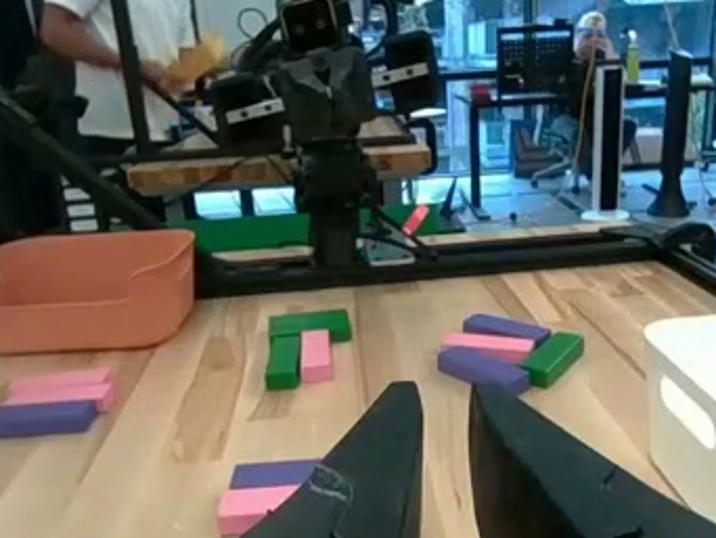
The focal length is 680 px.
From the hand's current position, the pink bar at pixel 505,348 is to the right.
The pink block at pixel 319,371 sits 0.436 metres from the gripper's fingertips.
Along the gripper's pointing direction, the pink bar at pixel 505,348 lies ahead of the fingertips by 0.402 metres.
